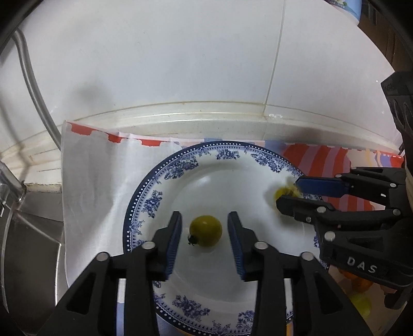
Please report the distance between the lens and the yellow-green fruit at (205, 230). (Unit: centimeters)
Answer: 11.7
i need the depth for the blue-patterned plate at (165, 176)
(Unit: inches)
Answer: 6.8
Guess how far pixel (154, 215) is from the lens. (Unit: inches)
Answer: 5.7
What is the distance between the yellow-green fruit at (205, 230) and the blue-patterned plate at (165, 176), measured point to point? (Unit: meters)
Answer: 0.082
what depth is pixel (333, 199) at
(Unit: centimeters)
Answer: 16.7
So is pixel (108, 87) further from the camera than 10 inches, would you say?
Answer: Nope
